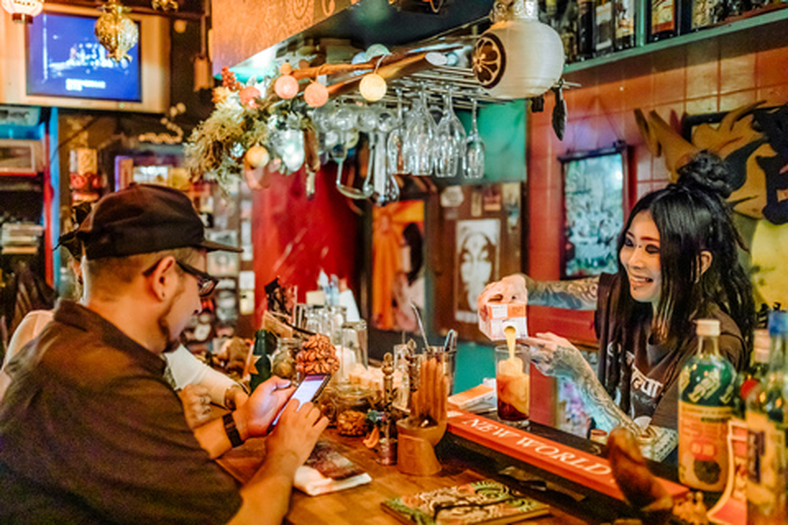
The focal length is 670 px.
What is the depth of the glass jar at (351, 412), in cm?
222.9
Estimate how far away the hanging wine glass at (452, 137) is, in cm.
253.3
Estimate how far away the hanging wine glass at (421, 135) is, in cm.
251.4
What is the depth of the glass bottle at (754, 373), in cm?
124.0
